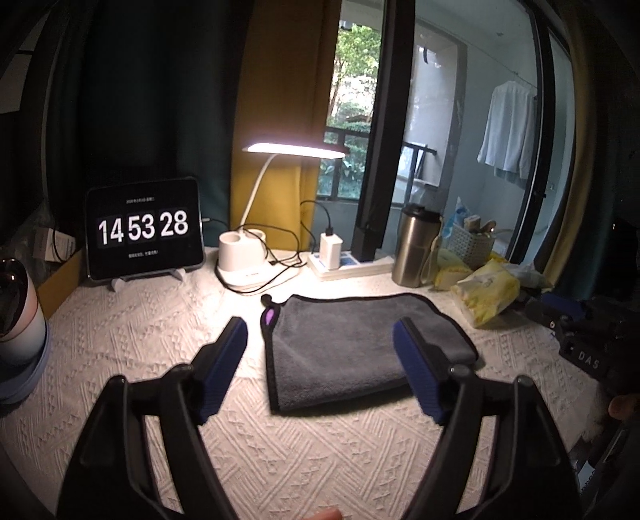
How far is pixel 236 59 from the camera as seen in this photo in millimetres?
310

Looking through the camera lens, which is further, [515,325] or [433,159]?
[433,159]

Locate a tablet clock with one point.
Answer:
[144, 232]

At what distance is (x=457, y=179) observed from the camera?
207.2 centimetres

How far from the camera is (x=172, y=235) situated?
1.334ft

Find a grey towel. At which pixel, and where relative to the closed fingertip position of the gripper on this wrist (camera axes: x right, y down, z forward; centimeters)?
(352, 344), offset (4.7, 8.2, 18.9)

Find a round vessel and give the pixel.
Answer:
[16,320]

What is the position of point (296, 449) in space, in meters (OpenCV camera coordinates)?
(-0.021, 0.186, 0.186)

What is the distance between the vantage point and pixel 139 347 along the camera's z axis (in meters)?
0.250

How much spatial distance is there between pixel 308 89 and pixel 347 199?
6.193 ft

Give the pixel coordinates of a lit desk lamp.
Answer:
(248, 260)

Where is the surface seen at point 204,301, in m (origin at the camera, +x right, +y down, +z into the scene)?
(-0.185, 0.068, 0.366)

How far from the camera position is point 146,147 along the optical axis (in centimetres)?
36.1

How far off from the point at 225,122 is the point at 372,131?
389 millimetres

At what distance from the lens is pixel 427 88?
1.957 metres

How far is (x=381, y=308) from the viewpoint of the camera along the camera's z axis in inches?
15.75

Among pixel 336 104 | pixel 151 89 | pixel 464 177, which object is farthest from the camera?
pixel 464 177

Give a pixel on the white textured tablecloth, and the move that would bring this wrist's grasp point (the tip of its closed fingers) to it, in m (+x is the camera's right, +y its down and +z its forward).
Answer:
(152,344), offset (-0.224, 0.081, 0.132)

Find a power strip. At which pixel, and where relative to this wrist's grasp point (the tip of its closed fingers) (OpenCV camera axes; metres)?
(348,264), offset (0.062, -0.024, 0.367)

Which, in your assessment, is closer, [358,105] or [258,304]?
[258,304]

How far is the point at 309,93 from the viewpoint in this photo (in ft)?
1.189

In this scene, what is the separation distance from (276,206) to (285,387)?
33.0cm

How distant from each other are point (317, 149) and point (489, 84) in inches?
96.78
